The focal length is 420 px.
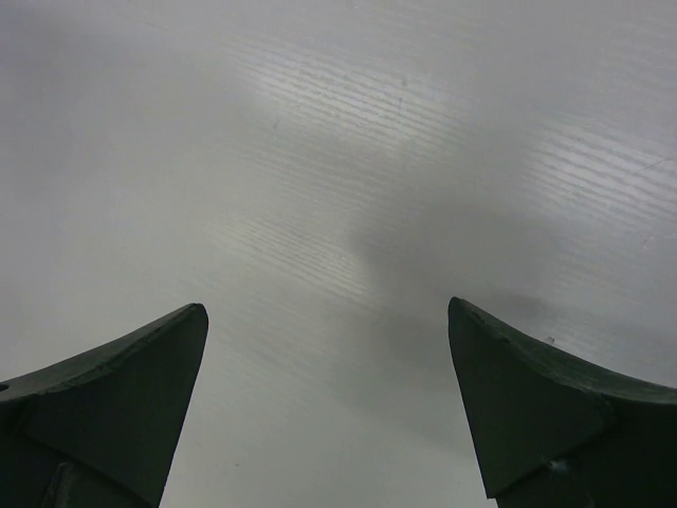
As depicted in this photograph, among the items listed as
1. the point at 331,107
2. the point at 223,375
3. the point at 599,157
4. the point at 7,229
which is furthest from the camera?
the point at 7,229

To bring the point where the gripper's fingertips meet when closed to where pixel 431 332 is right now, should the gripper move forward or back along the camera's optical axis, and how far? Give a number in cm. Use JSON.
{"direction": "forward", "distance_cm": 5.1}

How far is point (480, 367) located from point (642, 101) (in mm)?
121

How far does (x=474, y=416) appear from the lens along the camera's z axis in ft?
0.399

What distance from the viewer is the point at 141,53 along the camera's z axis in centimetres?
23.4

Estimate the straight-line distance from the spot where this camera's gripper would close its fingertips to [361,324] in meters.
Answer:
0.068

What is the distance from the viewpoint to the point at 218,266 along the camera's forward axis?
24.1cm

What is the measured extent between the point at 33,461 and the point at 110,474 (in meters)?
0.025

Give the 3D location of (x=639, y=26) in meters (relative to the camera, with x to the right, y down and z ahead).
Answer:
(0.108, -0.083, 0.150)

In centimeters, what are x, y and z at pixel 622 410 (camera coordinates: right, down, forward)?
(3.9, 2.1, 5.7)

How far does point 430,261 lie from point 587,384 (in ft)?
0.399

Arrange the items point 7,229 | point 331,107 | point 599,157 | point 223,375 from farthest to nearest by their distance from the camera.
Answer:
point 7,229
point 223,375
point 331,107
point 599,157

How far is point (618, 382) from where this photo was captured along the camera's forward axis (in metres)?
0.076

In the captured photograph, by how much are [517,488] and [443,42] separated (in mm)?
165

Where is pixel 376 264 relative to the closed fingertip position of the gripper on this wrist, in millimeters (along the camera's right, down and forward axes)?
(22, -16, 55)

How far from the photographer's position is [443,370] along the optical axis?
0.201 m

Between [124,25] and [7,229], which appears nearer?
[124,25]

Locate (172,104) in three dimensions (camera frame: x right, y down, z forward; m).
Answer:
(-0.094, -0.085, 0.232)

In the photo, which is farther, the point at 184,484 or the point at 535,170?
the point at 184,484

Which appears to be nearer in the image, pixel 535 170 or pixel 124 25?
pixel 535 170

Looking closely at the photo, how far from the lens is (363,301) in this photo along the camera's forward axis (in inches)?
8.29

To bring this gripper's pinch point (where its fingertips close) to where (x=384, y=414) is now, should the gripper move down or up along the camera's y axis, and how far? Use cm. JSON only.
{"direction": "down", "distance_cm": 6.3}

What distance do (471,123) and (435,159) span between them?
0.82 inches

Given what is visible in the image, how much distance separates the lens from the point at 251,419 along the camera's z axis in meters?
0.253

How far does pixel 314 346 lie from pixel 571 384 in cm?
16.4

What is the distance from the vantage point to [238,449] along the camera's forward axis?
0.856 feet

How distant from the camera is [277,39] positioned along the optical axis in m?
0.202
